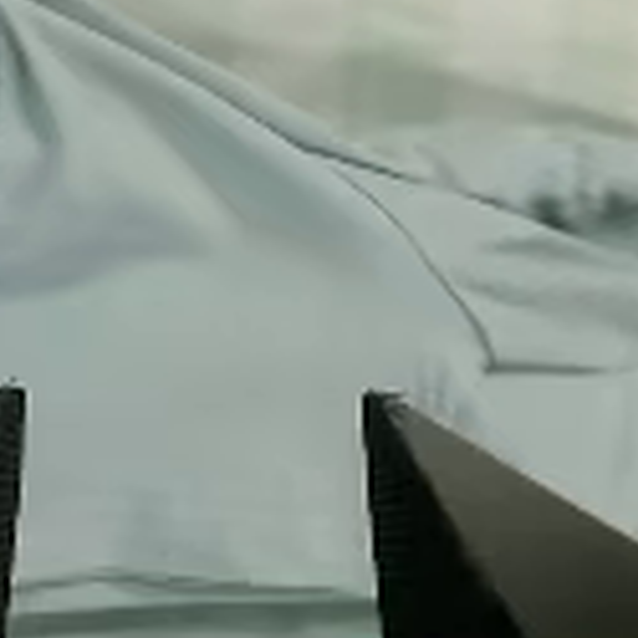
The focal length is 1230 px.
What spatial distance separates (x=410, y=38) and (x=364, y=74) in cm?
2.1

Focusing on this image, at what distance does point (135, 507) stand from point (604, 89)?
8.44 inches

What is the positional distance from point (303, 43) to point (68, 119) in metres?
0.079

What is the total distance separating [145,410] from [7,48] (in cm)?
10.7

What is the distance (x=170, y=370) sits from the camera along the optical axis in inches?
13.67

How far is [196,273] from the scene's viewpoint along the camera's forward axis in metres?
0.350

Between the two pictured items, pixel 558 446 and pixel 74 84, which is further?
pixel 558 446

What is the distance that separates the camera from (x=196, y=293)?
0.350m

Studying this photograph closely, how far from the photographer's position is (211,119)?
35.1 cm

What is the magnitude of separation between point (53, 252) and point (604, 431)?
8.11 inches

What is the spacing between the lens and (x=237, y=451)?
359 millimetres

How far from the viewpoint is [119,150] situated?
0.337 metres

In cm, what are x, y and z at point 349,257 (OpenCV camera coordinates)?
(0.9, -1.9, 37.6)

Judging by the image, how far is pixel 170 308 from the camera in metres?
0.347

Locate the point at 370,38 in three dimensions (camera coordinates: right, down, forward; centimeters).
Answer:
(1.6, -8.7, 37.6)

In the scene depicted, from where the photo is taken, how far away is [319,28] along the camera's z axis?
367 mm

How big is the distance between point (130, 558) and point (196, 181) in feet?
0.355

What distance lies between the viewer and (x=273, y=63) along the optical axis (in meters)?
0.360

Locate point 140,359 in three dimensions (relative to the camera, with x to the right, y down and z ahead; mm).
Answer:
(-50, 12, 342)
